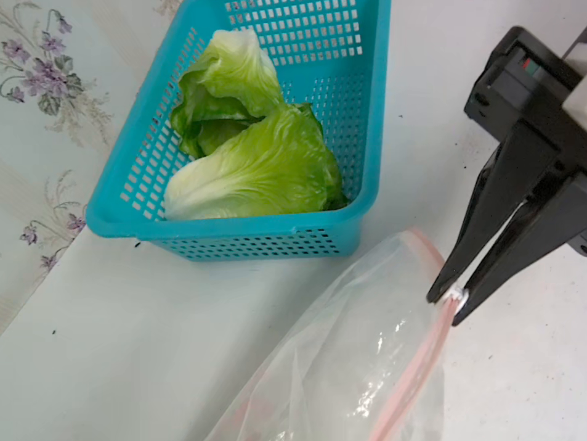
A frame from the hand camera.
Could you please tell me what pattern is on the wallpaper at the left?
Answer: Purple flowers with leaves
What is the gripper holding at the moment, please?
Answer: The edge of a clear plastic bag
How far does the spot @ x=456, y=297 lie from the point of view of this shot? Tell me briefly.
Answer: That's 181 mm.
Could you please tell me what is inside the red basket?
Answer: The basket is teal; it holds lettuce leaves
